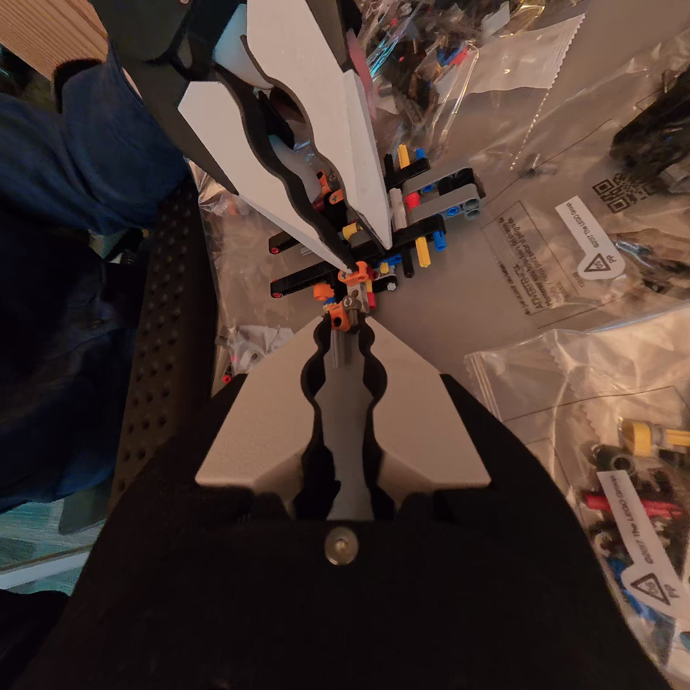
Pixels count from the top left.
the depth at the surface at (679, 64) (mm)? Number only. 124
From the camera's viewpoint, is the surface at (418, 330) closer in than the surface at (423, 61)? yep
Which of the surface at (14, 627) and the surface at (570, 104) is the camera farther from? surface at (14, 627)
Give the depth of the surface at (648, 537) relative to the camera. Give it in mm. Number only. 86
